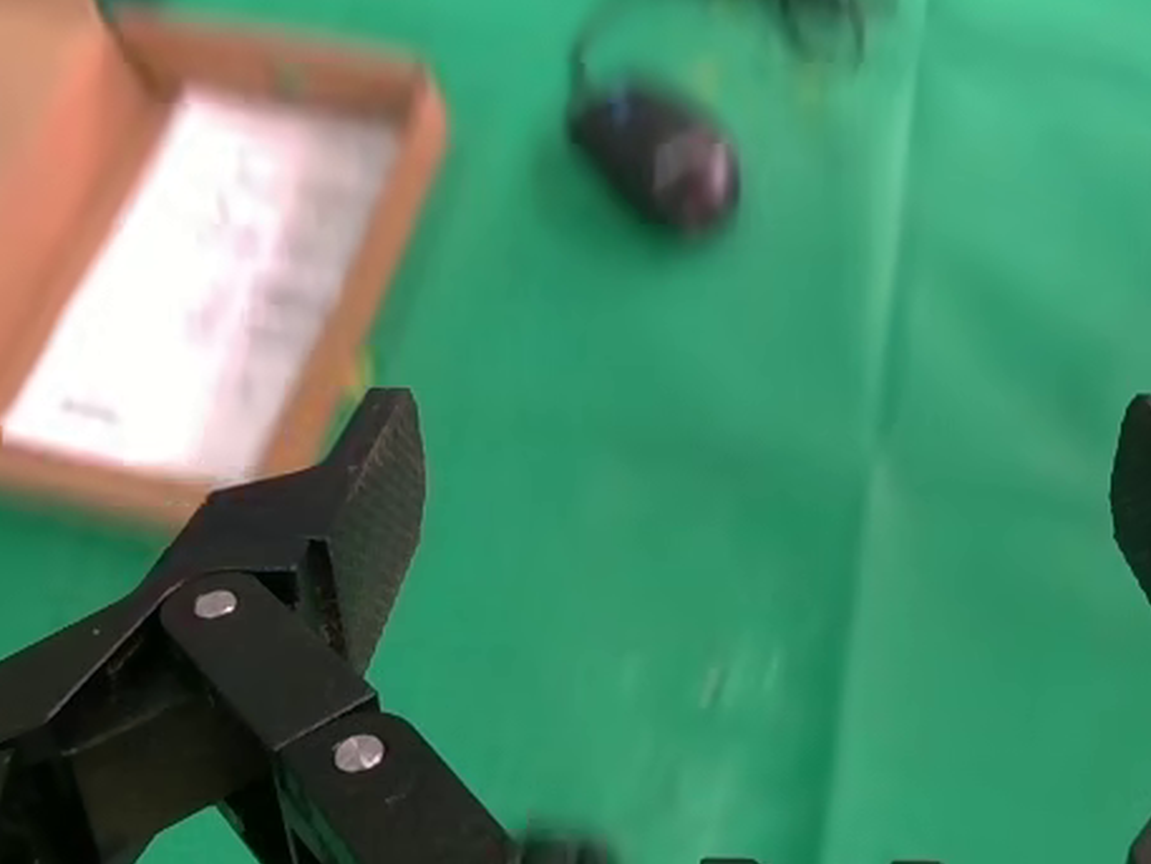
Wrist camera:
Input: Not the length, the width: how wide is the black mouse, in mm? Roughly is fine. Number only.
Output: 53
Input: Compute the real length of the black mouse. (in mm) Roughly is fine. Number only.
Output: 84
